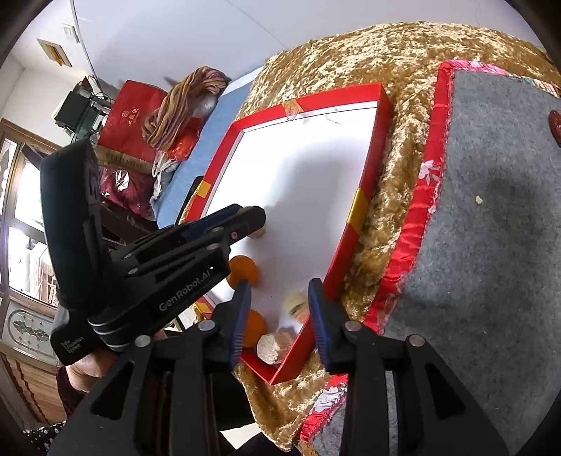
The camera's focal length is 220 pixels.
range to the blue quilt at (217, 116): 51.1 cm
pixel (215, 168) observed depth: 33.0 cm
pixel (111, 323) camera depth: 6.8 cm
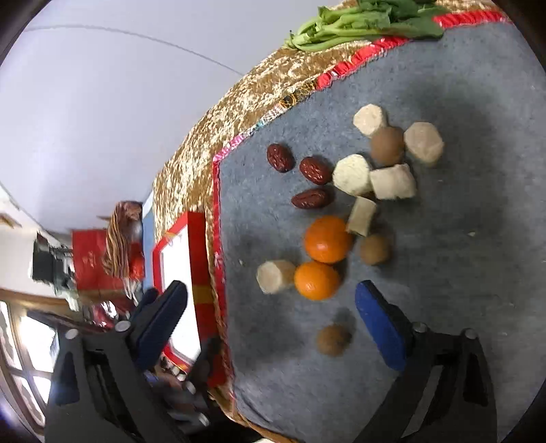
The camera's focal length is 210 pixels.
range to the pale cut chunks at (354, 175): 13.0 cm
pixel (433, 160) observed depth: 9.6 cm
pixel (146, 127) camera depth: 34.3 cm
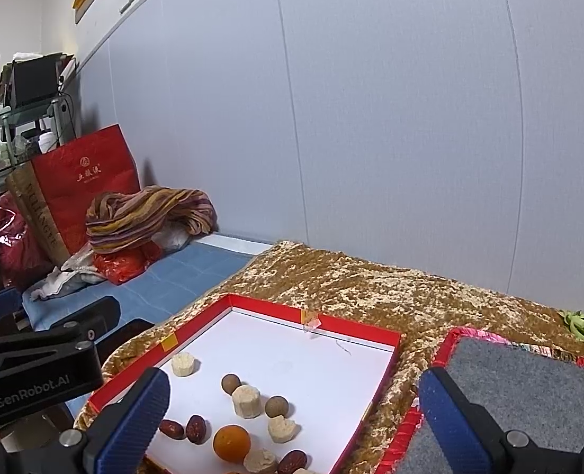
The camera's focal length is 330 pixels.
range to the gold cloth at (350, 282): 49.7 cm
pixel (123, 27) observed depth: 82.3 cm
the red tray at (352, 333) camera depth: 38.0 cm
